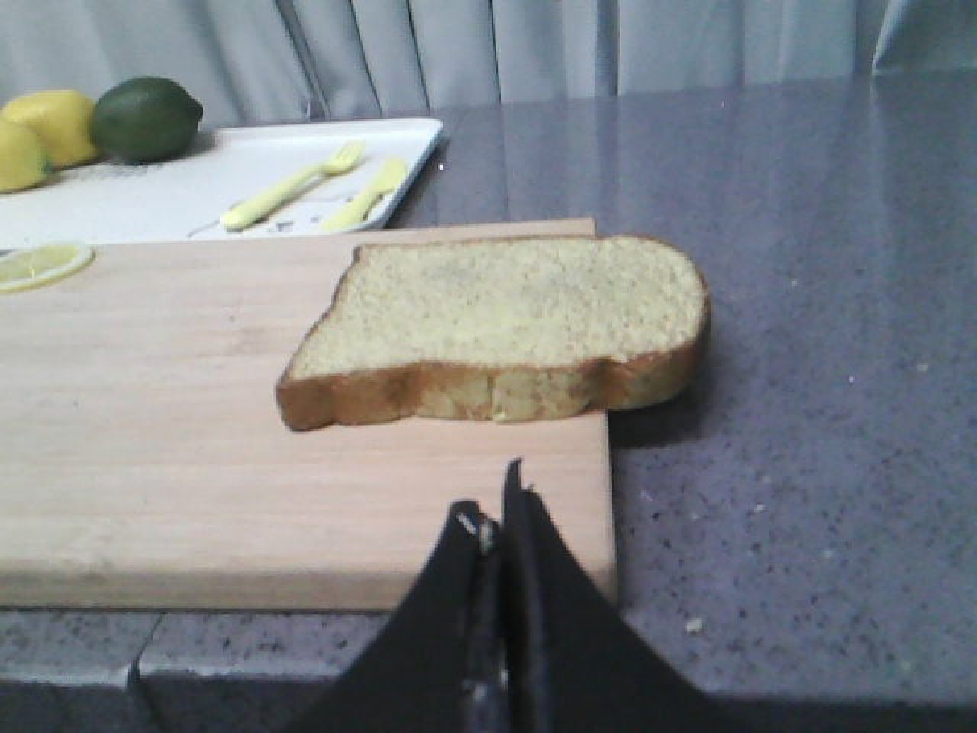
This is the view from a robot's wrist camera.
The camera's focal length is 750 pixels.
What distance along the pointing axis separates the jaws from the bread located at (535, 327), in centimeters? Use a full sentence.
Moving straight along its axis, the tool tip reaches the level of the bread located at (535, 327) after 14.6 centimeters.
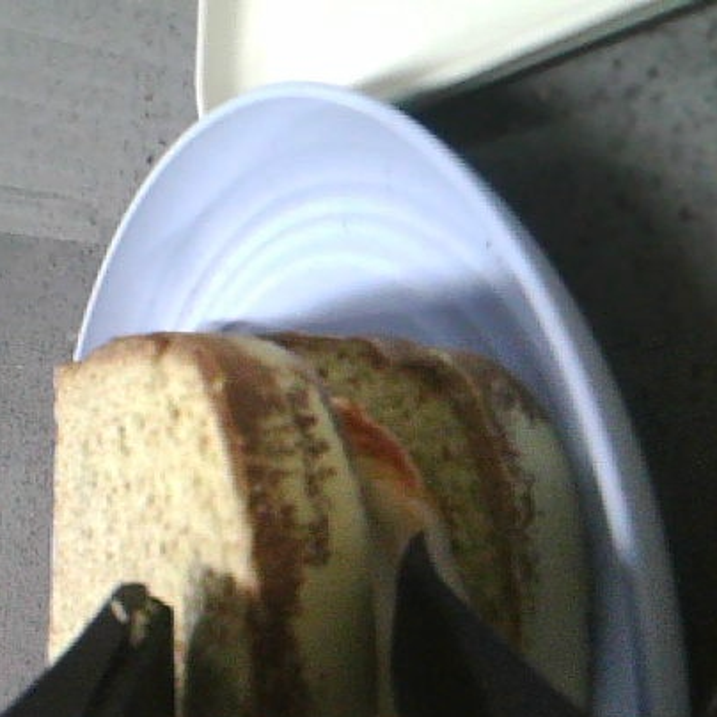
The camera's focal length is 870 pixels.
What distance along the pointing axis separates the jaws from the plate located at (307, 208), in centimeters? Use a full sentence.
Moving straight along its axis, the tool tip reaches the level of the plate located at (307, 208) after 9.4 centimeters.
